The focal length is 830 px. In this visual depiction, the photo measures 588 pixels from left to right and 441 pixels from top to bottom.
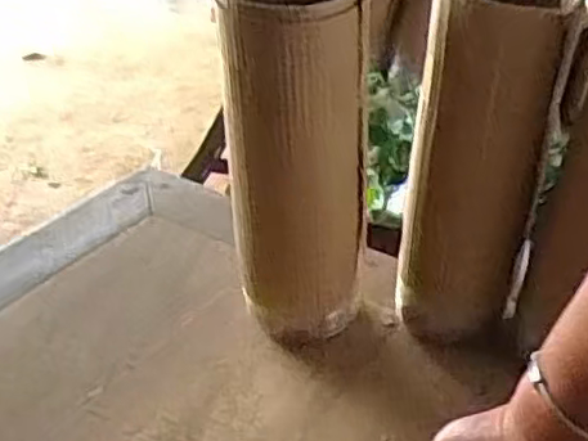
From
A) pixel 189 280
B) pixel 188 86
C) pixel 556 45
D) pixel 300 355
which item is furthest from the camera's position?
pixel 188 86

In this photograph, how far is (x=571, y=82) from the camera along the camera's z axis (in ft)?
2.093

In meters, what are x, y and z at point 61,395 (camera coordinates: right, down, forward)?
(-0.197, 0.149, 0.716)

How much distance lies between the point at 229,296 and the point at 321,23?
0.341 meters

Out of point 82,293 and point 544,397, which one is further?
point 82,293

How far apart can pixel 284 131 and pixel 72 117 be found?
1733 mm

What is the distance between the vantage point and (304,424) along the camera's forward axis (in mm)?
717

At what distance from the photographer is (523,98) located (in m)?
0.645

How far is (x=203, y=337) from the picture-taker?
2.650 ft

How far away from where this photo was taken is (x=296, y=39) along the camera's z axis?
615mm

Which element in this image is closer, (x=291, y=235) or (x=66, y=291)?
(x=291, y=235)

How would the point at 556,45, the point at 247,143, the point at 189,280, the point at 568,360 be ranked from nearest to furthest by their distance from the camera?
the point at 568,360, the point at 556,45, the point at 247,143, the point at 189,280

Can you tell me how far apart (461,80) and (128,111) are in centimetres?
181.2

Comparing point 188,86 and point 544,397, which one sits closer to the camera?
point 544,397

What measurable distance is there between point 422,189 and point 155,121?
5.506 feet

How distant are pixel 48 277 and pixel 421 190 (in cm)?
41.1

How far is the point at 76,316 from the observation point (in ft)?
2.615

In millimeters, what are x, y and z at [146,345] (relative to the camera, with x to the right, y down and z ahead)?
(-138, 117, 786)

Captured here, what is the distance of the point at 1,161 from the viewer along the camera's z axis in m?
2.096

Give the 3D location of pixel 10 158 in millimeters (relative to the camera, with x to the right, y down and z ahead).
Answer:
(-697, -152, 2113)

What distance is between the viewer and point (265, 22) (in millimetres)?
596

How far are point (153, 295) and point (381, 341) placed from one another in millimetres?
235

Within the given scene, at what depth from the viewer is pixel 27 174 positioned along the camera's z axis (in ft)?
6.640
